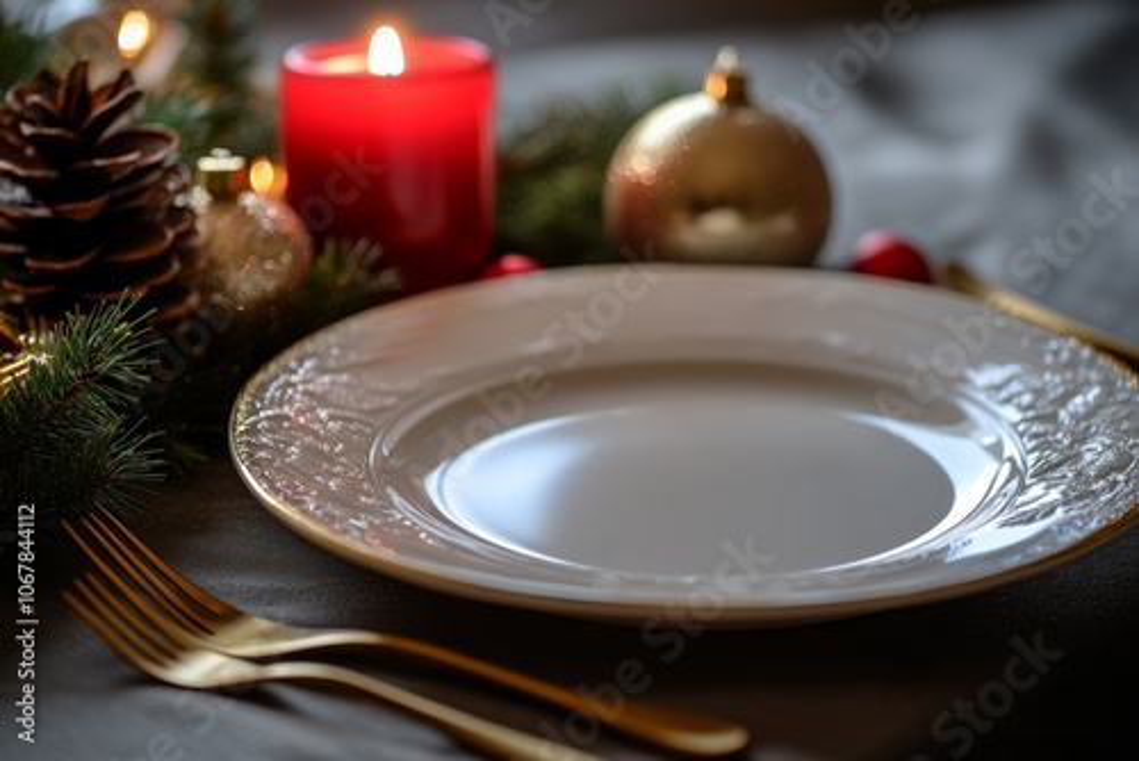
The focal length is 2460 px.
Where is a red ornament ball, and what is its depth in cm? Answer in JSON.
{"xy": [889, 258], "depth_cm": 84.5}
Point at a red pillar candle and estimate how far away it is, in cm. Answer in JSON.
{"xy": [395, 151], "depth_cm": 81.6}
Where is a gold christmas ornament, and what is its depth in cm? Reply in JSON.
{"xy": [718, 181], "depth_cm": 82.8}
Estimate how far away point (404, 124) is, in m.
0.814
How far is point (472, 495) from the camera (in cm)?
68.0
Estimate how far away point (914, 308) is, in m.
0.765
